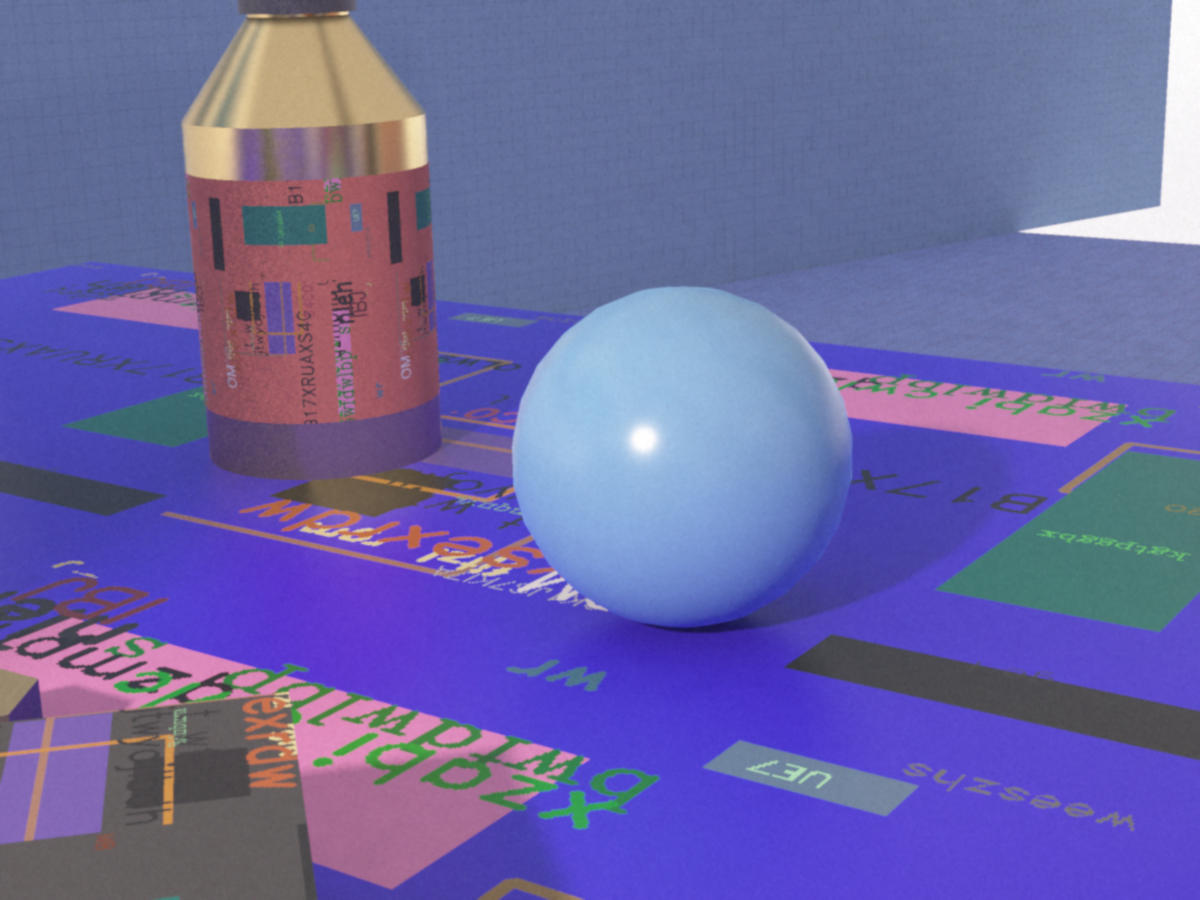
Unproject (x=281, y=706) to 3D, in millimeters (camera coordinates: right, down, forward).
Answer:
(-43, 35, 247)

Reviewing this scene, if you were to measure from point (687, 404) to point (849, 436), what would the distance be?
4.0cm

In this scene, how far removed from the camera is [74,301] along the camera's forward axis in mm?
715

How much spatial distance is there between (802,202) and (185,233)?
1.619m

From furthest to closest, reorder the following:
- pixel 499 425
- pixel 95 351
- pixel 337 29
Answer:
pixel 95 351 → pixel 499 425 → pixel 337 29

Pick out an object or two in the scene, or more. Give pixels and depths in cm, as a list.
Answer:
- bottle (312, 251): 44.9 cm

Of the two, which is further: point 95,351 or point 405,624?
point 95,351

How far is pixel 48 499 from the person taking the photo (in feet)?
1.490

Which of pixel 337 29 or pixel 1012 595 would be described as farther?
pixel 337 29

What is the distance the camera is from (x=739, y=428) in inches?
12.75

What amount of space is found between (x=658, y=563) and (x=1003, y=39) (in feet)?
15.211

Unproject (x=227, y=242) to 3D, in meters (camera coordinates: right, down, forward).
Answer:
(-0.093, -0.052, 0.454)

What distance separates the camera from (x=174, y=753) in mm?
233

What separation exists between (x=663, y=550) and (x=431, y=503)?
0.418ft

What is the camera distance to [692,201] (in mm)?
4150

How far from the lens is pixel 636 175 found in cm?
403.1

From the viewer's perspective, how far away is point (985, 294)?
4.059 meters

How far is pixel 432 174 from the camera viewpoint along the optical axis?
369.4 cm
